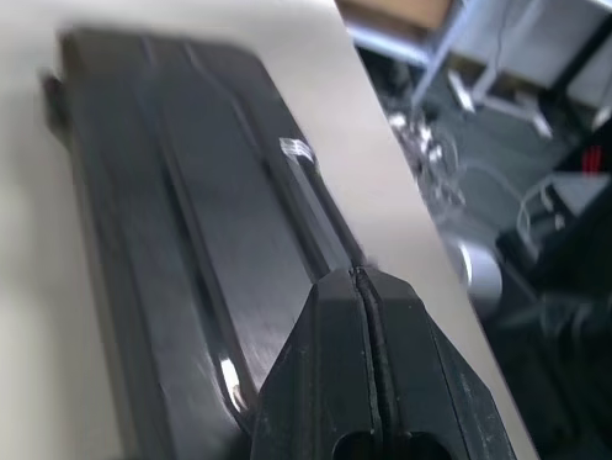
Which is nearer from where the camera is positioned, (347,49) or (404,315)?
(404,315)

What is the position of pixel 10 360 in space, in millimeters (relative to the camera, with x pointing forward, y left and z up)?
(119, 73, -32)

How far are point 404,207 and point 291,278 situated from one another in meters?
0.104

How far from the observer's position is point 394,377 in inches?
2.44

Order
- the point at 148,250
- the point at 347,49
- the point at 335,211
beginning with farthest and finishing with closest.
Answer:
the point at 347,49
the point at 335,211
the point at 148,250

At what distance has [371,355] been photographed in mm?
65

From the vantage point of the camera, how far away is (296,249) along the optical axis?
0.466ft

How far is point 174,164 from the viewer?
5.83 inches

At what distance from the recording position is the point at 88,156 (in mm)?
142

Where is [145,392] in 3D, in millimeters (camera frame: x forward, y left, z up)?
(106, 35, -36)

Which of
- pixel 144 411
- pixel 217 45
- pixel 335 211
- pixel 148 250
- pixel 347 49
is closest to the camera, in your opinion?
pixel 144 411

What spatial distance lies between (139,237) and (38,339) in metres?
0.037

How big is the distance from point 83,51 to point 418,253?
0.148 meters

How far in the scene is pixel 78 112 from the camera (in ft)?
0.495

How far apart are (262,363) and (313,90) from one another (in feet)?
0.591

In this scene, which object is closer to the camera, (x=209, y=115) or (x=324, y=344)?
(x=324, y=344)

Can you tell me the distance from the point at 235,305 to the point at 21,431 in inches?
2.22

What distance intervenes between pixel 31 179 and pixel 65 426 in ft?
0.276

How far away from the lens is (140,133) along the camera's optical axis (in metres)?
0.152

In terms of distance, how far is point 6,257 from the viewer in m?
0.136

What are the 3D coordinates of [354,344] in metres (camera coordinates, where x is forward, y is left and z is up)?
(0.066, -0.007, -0.016)

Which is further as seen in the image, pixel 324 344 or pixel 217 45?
pixel 217 45

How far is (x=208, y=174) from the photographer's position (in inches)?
5.90
